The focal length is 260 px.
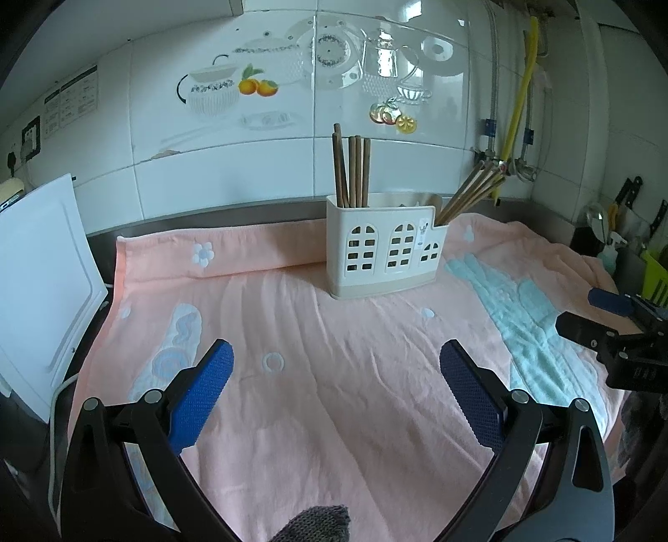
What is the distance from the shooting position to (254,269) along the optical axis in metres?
0.432

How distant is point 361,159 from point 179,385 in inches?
10.18

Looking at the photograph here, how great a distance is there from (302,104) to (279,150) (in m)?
0.089

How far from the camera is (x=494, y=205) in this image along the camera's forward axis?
0.544m

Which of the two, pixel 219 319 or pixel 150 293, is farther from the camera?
pixel 150 293

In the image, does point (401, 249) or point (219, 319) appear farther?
point (401, 249)

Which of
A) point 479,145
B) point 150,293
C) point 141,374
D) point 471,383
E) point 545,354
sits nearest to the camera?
point 471,383

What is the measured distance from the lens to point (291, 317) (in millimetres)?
348

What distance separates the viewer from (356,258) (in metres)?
0.358

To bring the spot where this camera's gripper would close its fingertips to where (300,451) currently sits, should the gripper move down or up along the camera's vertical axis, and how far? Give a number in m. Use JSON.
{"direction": "down", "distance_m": 0.132}

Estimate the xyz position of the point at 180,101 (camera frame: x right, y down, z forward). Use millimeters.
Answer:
(-256, -276, 294)

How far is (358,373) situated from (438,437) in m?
0.116

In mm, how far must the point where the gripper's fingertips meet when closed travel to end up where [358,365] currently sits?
171

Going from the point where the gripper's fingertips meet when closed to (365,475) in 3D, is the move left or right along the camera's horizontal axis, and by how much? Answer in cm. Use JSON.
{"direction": "right", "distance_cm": 2.6}

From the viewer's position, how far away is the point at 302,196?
1.476 feet

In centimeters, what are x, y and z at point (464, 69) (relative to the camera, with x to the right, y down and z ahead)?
(27.1, -42.5, 36.9)

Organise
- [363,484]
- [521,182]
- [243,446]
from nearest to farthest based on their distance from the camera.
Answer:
[363,484], [243,446], [521,182]

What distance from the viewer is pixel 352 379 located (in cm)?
26.5

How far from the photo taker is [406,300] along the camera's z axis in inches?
15.22

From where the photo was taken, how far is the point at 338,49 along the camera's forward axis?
12.48 inches

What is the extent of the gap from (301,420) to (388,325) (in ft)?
0.572

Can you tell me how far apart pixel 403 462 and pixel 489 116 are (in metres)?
0.660

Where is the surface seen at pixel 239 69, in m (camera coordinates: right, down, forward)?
(-0.155, -0.322, 0.298)

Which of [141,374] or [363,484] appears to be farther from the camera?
[141,374]

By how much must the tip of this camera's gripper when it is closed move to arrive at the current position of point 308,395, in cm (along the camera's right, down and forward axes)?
(-2.9, 9.8, 11.5)

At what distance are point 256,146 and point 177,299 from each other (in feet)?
0.943

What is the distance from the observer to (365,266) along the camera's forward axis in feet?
1.208
